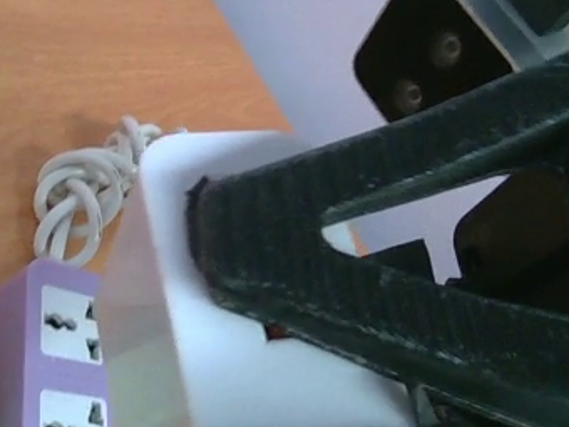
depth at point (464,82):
16.4 centimeters.
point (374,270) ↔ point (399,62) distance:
10.8 centimeters.
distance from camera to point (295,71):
67.9 centimeters.
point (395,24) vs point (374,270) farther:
Point (395,24).
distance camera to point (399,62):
17.8 centimeters.
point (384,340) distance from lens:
7.8 centimeters.
